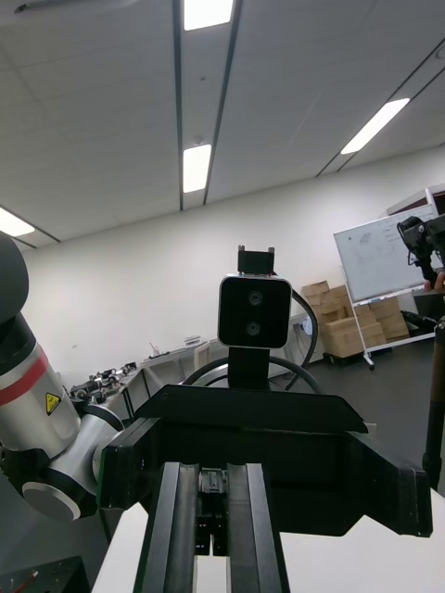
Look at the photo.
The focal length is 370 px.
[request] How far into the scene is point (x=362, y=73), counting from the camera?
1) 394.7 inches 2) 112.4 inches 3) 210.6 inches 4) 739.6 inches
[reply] 2) 112.4 inches
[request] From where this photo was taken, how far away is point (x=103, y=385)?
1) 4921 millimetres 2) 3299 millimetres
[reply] 2) 3299 millimetres
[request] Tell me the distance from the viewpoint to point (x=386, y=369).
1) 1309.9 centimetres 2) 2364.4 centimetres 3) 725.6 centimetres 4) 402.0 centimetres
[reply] 4) 402.0 centimetres
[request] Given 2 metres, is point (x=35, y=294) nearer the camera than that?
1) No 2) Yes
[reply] 1) No
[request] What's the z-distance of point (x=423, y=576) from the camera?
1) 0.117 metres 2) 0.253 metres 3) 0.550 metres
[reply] 3) 0.550 metres
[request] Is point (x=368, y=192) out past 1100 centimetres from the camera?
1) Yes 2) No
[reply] 2) No
